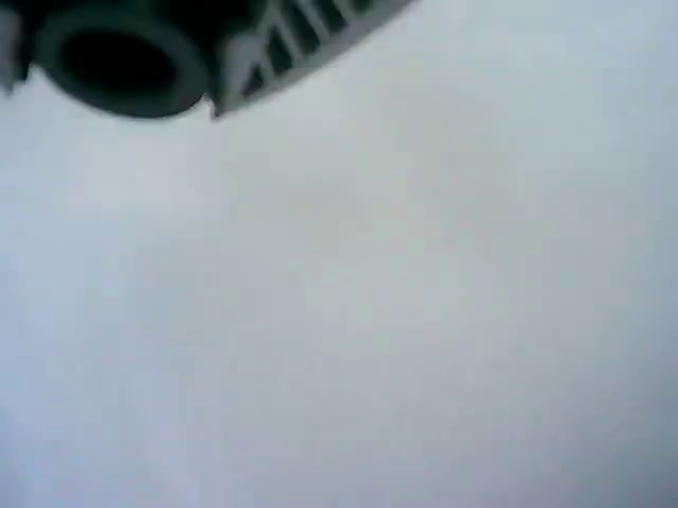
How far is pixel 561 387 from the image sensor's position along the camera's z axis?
18.6 centimetres

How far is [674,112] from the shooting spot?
141mm

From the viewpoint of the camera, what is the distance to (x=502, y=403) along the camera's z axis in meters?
0.19

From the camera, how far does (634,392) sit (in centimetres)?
18.3
